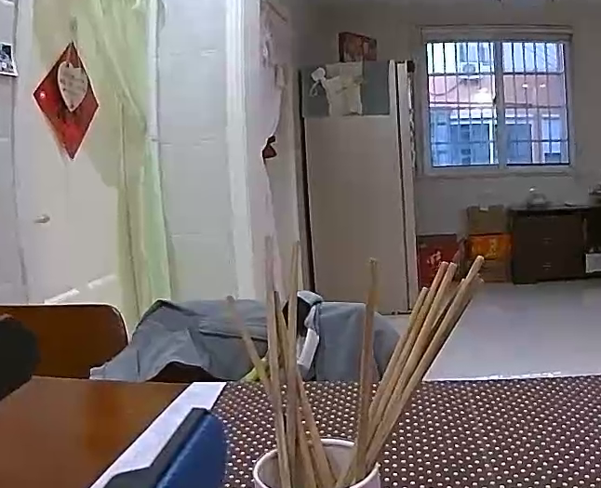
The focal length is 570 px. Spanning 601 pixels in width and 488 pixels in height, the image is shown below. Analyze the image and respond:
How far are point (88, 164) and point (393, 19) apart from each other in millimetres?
3502

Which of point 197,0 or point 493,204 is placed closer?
point 197,0

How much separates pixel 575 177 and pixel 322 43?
2454 millimetres

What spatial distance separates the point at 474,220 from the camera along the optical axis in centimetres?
476.2

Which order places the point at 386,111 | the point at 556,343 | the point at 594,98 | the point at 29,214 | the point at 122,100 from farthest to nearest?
the point at 594,98 > the point at 386,111 > the point at 556,343 > the point at 122,100 > the point at 29,214

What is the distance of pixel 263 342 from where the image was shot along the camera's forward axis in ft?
3.008

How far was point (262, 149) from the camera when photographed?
276.1 cm

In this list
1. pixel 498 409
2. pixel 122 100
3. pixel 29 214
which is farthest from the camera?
pixel 122 100

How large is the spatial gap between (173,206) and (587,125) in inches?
147.47

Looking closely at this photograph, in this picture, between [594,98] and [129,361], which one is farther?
[594,98]

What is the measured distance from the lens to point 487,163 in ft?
15.601

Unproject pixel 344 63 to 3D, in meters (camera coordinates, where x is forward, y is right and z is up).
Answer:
(3.804, 0.271, 1.232)

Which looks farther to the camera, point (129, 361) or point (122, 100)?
point (122, 100)

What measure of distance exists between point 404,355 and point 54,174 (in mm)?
1799

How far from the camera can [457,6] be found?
463.7 centimetres

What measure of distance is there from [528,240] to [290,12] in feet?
8.465

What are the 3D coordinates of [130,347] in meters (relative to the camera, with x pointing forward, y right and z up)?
(0.934, -0.291, -0.169)

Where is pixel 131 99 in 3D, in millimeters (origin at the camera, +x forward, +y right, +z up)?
(2258, -713, 583)

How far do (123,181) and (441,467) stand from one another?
2.088m

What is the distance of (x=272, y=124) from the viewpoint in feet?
9.875

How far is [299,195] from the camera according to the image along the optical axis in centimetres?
376.1

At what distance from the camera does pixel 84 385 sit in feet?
2.712

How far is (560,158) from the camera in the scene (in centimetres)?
461.1
